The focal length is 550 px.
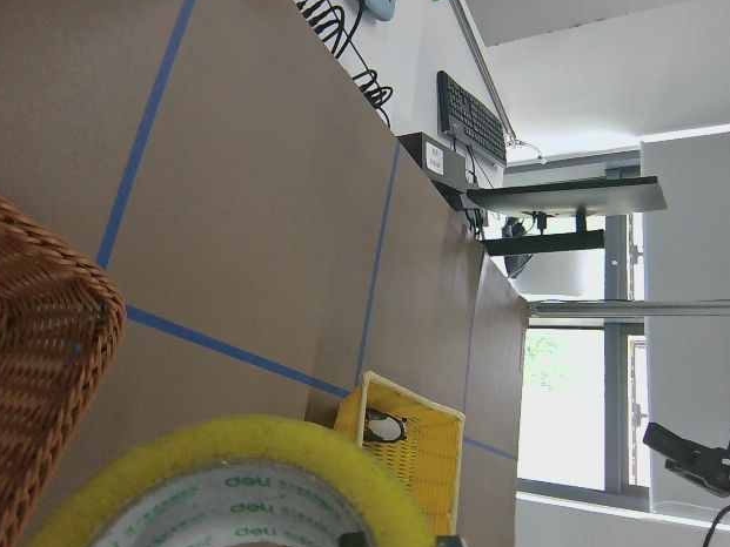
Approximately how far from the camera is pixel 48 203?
38.4cm

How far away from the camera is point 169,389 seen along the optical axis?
46.9 centimetres

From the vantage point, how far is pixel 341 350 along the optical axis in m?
0.698

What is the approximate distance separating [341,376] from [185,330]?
26.1 cm

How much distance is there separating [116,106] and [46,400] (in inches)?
9.24

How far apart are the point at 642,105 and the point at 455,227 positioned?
6.495 ft

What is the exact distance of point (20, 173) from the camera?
14.51 inches

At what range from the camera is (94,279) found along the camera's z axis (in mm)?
336

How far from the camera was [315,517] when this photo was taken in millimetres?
163

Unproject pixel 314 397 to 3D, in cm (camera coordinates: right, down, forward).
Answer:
(-6.0, 14.7, 64.6)

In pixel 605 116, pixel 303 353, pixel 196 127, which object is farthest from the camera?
pixel 605 116

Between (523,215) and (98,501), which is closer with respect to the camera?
(98,501)

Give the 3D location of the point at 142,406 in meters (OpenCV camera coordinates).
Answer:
(-0.182, 0.109, 0.446)

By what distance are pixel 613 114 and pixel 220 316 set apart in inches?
102.62

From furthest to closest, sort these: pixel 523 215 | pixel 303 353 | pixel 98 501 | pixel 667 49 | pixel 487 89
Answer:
pixel 667 49
pixel 487 89
pixel 523 215
pixel 303 353
pixel 98 501

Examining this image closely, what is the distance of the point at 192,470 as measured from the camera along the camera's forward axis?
0.149 m

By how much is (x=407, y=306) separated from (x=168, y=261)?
0.461 m

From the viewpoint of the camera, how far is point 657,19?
80.86 inches

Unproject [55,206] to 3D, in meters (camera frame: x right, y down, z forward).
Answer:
(-0.221, -0.048, 0.389)

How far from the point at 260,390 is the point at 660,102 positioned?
2592 millimetres

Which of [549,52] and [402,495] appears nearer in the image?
[402,495]

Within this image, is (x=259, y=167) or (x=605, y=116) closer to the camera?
(x=259, y=167)

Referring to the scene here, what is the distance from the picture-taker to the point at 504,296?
4.274 feet
